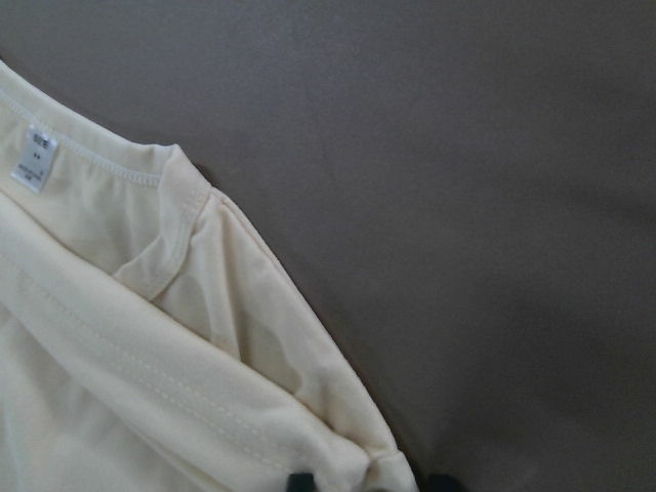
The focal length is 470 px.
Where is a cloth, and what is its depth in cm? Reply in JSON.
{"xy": [169, 363], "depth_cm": 17.0}
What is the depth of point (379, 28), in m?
0.162
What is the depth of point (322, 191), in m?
0.166
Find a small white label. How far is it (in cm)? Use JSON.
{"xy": [33, 169], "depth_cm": 21.6}
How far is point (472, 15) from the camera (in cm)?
15.1
